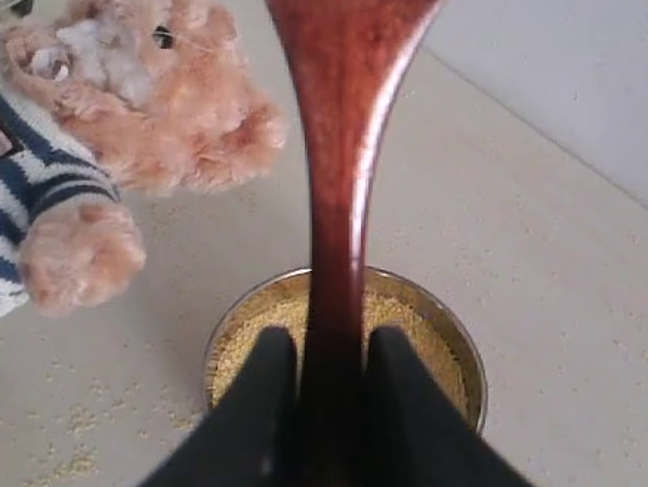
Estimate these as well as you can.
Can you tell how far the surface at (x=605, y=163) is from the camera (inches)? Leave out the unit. 21.5
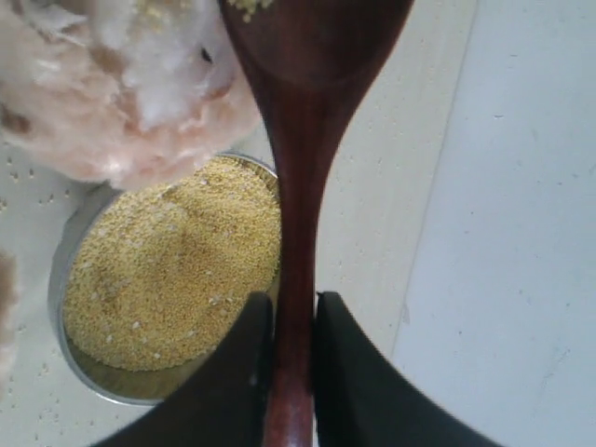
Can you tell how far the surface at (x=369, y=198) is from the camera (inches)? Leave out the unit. 15.9
